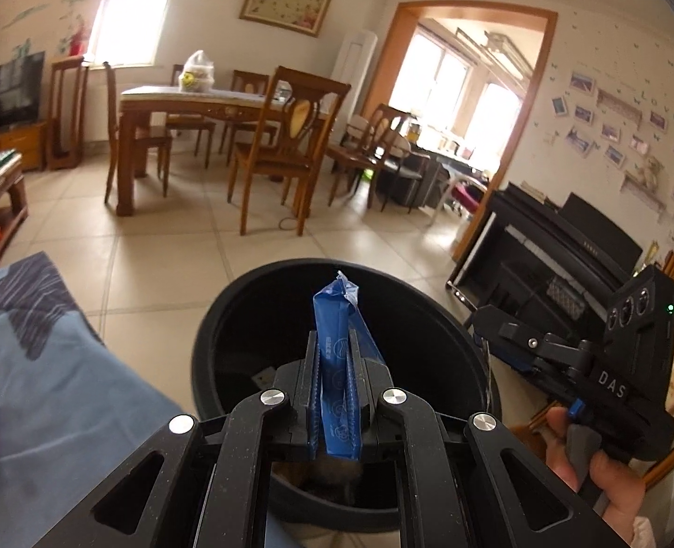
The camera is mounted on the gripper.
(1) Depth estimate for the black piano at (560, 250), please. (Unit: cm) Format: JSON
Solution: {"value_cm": 117.6}
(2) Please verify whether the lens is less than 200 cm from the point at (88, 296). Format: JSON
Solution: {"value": true}
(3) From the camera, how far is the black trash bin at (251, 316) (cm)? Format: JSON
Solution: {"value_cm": 25.7}
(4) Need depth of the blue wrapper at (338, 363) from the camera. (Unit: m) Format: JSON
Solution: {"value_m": 0.107}
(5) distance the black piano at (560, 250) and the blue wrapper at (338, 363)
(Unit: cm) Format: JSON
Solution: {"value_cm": 159.1}
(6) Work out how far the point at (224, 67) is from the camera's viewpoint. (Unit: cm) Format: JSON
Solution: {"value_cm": 232.9}
